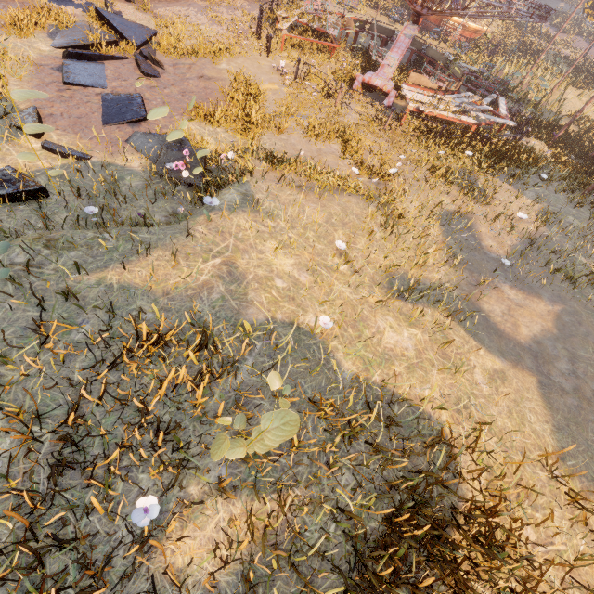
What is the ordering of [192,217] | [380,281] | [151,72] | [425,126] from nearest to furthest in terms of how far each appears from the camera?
[192,217], [380,281], [151,72], [425,126]

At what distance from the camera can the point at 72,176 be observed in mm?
6191

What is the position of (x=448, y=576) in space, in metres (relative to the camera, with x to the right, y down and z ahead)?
(1.48, 2.73, 2.90)

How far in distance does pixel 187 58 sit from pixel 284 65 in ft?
11.6

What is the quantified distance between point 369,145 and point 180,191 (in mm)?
6035

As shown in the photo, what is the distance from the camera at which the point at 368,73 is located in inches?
468

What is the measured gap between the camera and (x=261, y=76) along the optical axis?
1080 centimetres

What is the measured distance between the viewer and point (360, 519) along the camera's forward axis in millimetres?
2744

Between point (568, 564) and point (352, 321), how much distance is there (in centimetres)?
351

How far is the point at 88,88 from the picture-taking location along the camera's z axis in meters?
8.16

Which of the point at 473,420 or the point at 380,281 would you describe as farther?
the point at 380,281

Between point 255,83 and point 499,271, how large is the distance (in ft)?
30.0

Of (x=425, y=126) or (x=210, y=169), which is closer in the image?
(x=210, y=169)

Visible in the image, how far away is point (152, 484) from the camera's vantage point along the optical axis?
2.84 m

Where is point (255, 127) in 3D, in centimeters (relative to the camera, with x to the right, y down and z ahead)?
(-117, -478, 838)

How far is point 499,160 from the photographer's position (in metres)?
10.7

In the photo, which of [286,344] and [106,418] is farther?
[286,344]

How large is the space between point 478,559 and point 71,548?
396 cm

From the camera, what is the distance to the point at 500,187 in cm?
971

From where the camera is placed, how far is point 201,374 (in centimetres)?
345

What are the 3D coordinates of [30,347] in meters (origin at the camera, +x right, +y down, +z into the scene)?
(-2.91, 0.55, 3.24)

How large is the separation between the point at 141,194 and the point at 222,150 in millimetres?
2808

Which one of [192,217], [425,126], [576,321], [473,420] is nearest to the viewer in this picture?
[473,420]
